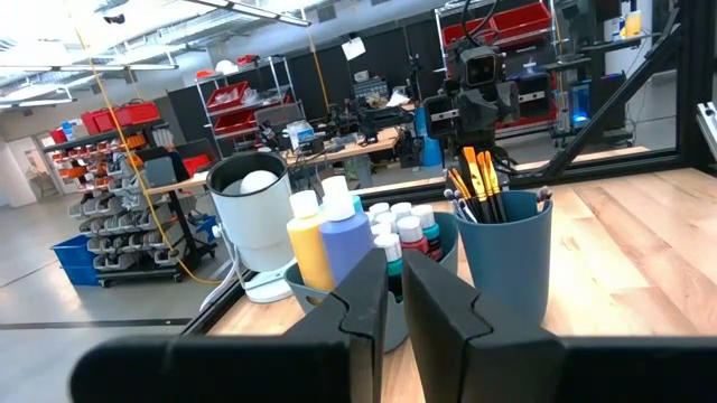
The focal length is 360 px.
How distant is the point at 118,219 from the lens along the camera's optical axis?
9.310 feet

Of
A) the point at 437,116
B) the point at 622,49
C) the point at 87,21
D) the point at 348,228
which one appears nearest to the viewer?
the point at 348,228

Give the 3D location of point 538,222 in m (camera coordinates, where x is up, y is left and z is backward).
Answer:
(-0.015, -0.151, -0.308)

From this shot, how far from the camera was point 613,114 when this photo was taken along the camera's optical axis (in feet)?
2.08

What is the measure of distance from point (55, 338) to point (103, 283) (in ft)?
2.51

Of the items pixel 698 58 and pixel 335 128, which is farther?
pixel 335 128

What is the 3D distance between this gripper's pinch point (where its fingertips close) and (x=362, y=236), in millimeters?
243

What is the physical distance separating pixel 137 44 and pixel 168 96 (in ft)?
2.54

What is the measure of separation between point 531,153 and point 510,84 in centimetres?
363.4

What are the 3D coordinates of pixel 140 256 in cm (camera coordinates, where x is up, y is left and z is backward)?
(-43.2, 182.3, -296.9)

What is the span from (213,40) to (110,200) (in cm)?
324.7

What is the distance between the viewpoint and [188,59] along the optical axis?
16.843 ft

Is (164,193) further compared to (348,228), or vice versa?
(164,193)

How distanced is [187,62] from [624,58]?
17.423 feet

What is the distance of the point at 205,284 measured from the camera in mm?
2698

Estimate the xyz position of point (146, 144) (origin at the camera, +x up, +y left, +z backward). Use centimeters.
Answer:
(45.0, 162.2, -271.2)

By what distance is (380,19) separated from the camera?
15.075ft

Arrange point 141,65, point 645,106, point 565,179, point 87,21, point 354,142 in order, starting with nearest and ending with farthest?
1. point 565,179
2. point 354,142
3. point 645,106
4. point 87,21
5. point 141,65

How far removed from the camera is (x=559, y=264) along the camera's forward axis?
1.447ft

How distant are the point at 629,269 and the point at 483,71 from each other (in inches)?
13.18

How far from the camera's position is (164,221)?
2835mm

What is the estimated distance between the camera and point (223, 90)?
196.05 inches

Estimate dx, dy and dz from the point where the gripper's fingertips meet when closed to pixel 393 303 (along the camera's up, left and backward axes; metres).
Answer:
(-0.080, -0.022, -0.253)

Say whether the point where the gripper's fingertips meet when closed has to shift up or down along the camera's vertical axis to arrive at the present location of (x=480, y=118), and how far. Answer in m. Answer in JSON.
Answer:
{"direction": "up", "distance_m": 0.143}

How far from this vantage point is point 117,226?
283.8 cm

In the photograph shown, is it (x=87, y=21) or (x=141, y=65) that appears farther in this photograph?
(x=141, y=65)

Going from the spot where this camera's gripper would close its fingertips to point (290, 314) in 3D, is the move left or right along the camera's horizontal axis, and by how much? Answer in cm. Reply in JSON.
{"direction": "left", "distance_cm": 10.3}
